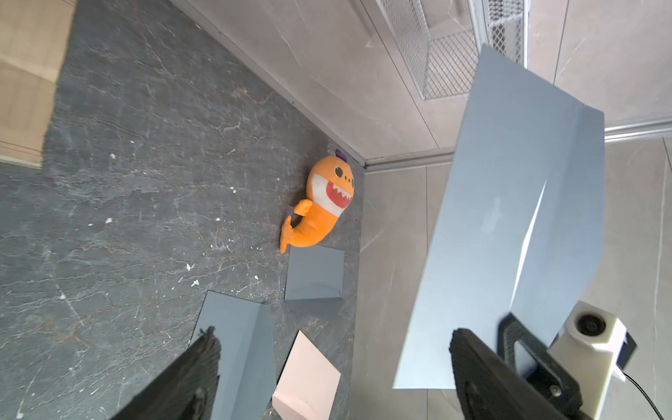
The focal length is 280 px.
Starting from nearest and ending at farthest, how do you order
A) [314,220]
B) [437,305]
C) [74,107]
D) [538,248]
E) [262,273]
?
[437,305] < [538,248] < [74,107] < [262,273] < [314,220]

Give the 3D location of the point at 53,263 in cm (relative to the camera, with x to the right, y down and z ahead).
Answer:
(-27.6, 4.9, 27.1)

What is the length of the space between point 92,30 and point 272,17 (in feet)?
0.78

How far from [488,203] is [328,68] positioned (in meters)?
0.44

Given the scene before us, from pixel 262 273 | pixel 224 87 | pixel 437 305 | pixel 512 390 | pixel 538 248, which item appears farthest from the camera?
pixel 262 273

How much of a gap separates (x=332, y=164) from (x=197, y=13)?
1.084 ft

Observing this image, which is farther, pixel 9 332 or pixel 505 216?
pixel 9 332

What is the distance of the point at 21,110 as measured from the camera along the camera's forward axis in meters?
0.25

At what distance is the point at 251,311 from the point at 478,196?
1.348 feet

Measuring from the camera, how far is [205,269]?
40.7 centimetres

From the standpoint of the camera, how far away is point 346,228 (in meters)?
0.77

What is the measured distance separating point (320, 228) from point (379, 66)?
31.9 cm

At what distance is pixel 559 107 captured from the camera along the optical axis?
20.9cm

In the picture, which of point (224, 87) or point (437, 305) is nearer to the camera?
point (437, 305)

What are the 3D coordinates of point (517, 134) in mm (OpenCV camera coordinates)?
(131, -51, 195)

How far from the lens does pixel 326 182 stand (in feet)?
1.85

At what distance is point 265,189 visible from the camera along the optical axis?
20.16 inches

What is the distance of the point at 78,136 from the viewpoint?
287 millimetres

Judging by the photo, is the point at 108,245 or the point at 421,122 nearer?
the point at 108,245

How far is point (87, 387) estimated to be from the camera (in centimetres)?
29.2

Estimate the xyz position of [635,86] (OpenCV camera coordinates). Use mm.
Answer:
(563, -218, 503)

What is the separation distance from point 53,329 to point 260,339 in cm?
28.0

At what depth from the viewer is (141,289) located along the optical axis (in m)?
0.34
